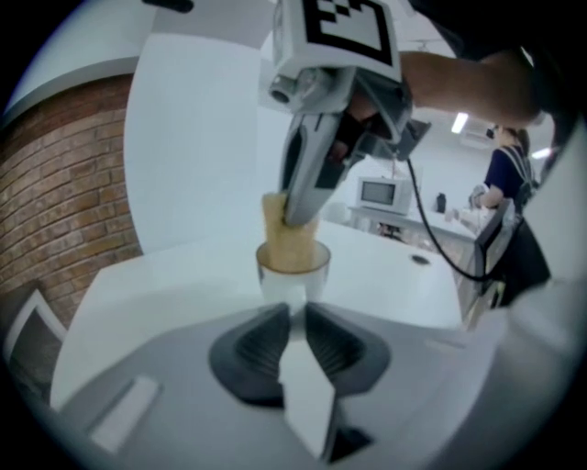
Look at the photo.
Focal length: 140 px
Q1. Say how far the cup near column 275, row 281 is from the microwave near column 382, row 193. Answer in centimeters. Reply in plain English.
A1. The cup near column 275, row 281 and the microwave near column 382, row 193 sit about 118.5 cm from each other.

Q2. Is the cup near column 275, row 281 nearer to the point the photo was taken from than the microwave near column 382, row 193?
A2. Yes.

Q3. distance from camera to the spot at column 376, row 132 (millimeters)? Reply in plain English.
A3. From where the picture was taken, the spot at column 376, row 132 is about 83 mm away.

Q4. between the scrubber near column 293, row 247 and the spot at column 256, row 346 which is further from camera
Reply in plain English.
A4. Comparing the spot at column 256, row 346 and the scrubber near column 293, row 247, the more distant object is the scrubber near column 293, row 247.

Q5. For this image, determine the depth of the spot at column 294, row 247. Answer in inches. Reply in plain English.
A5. The estimated depth of the spot at column 294, row 247 from the camera is 5.3 in.

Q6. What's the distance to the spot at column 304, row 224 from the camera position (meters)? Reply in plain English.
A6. Seen from the camera, the spot at column 304, row 224 lies at a depth of 0.128 m.

